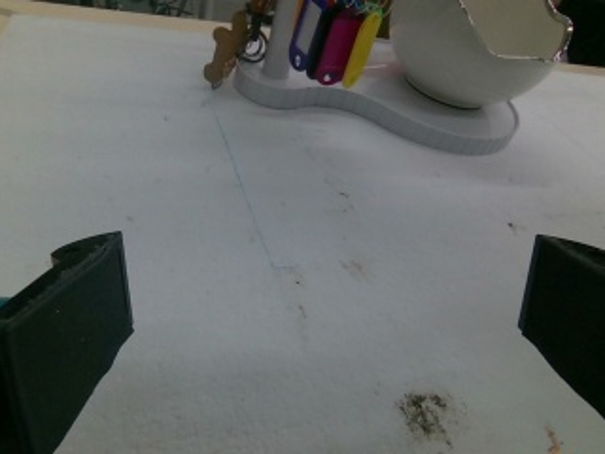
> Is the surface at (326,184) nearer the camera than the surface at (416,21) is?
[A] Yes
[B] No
A
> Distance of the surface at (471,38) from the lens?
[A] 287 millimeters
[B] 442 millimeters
A
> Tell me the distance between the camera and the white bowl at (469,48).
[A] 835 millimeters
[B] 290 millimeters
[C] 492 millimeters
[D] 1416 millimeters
B
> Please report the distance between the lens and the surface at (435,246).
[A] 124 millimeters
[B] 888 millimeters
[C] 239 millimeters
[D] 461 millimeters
C
